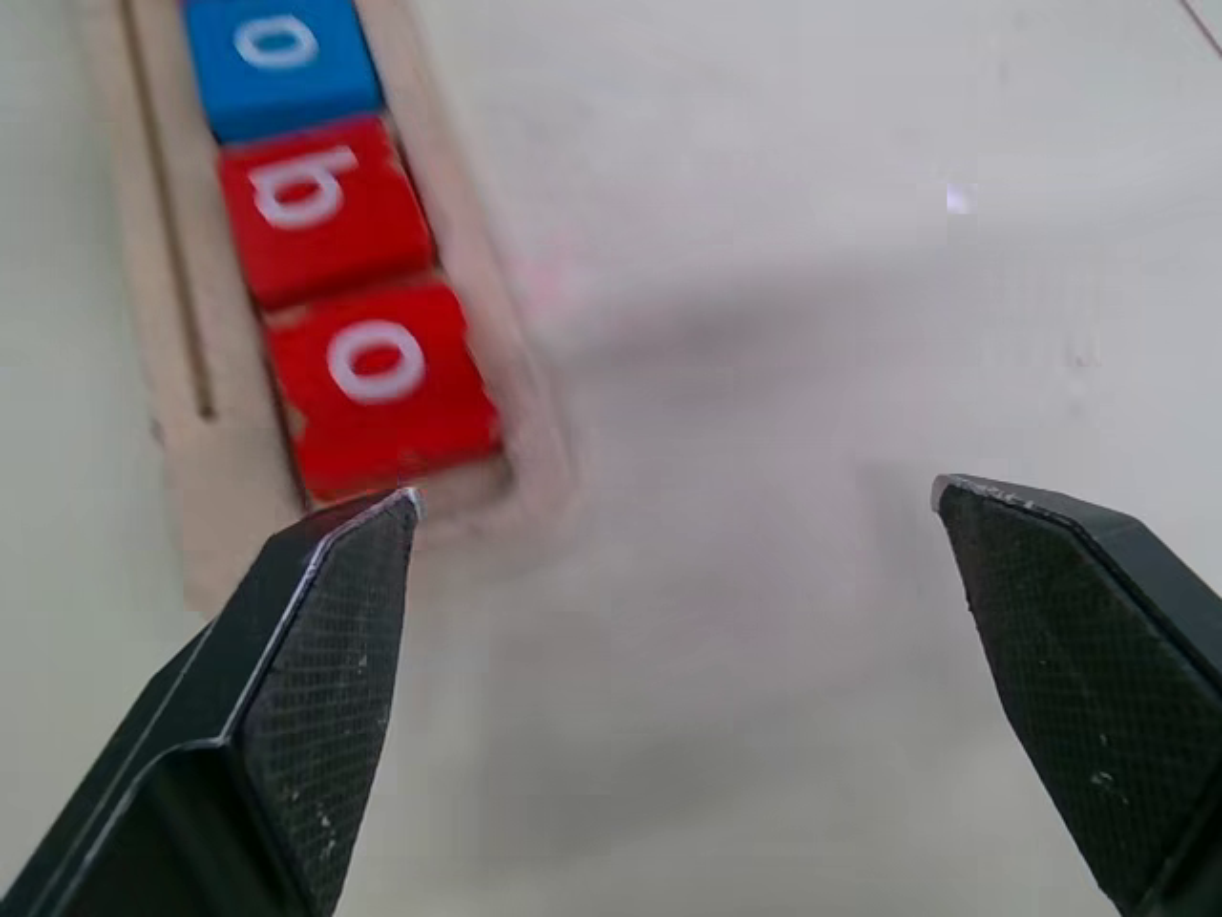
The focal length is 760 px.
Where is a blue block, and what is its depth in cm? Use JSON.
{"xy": [281, 65], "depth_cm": 14.4}
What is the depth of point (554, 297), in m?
0.141
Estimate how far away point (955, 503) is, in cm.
9.6
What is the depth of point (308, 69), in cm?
14.5
